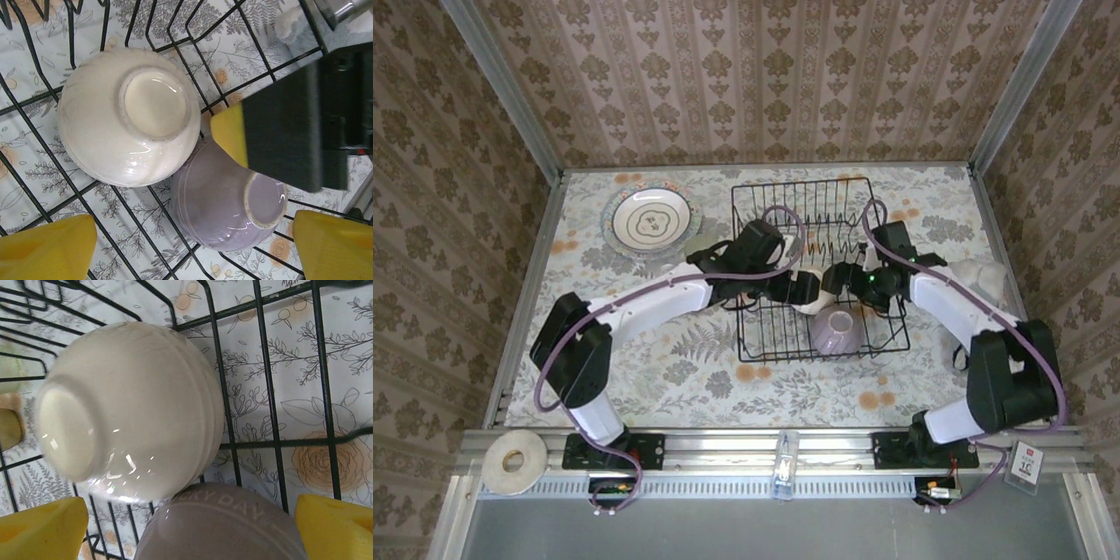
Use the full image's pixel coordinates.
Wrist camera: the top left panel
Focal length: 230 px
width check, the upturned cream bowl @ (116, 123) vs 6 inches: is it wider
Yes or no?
No
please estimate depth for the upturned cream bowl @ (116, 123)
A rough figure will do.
6 inches
